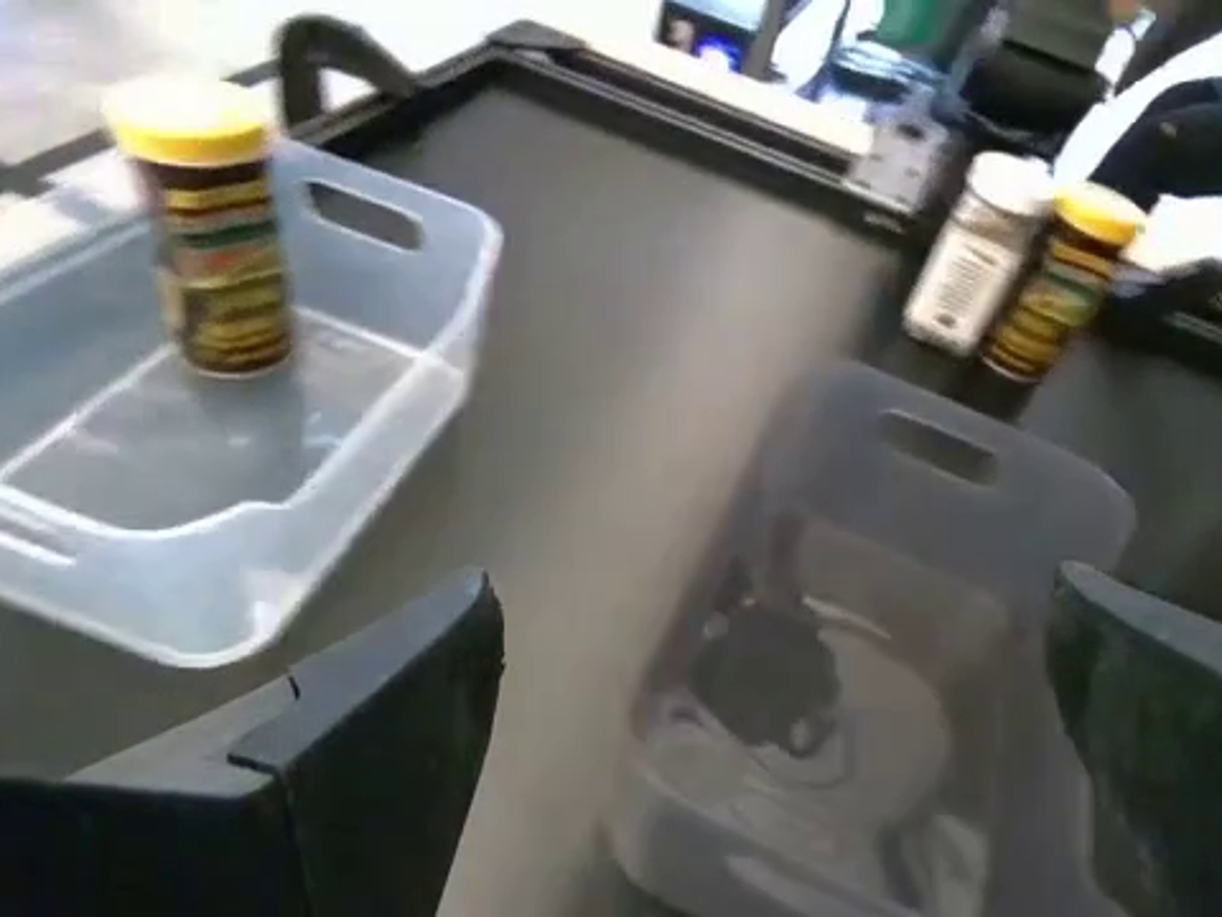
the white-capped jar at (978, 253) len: 11.2 cm
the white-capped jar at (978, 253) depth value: 45.6 cm
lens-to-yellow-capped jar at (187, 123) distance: 27.6 cm
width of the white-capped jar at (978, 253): 4.6 cm
